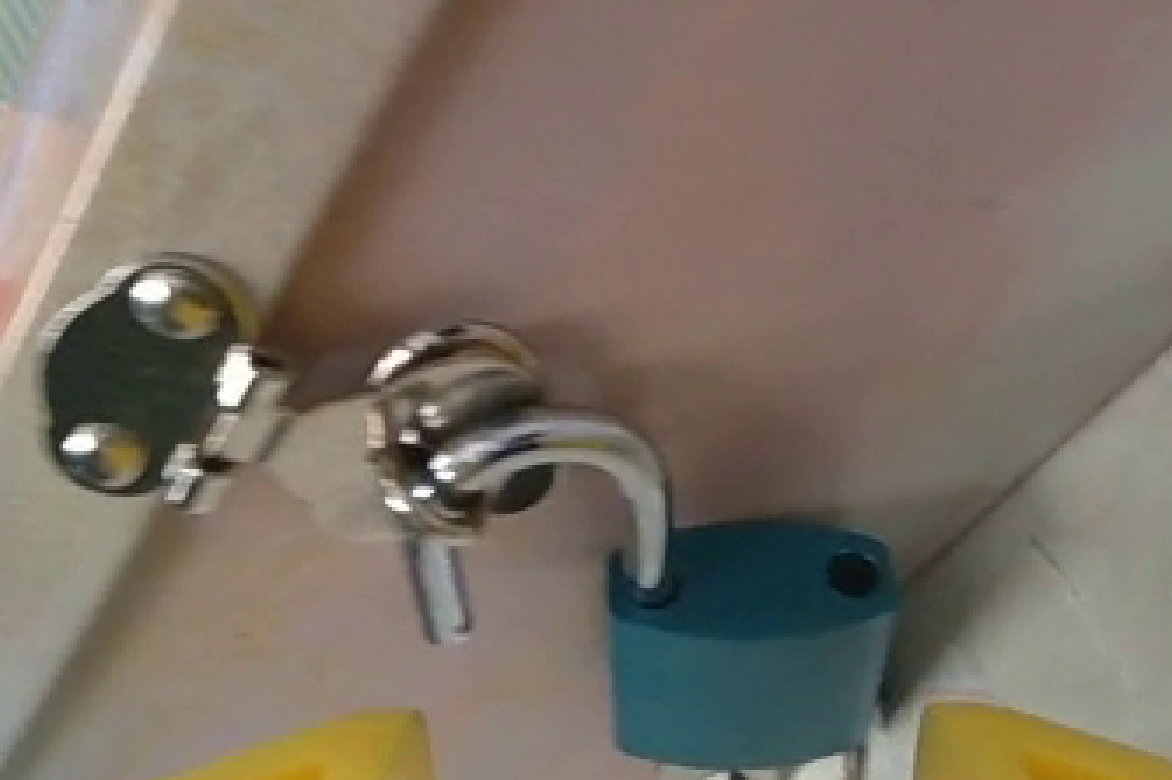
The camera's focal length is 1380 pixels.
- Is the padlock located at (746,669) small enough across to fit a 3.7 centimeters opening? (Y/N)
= Y
